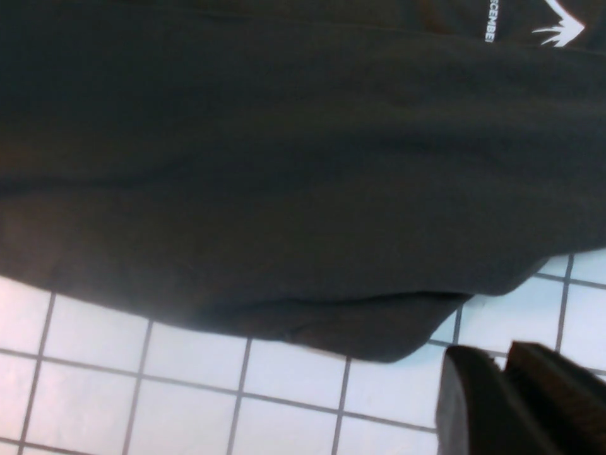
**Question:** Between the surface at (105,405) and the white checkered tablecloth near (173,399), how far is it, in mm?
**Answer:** ~32 millimeters

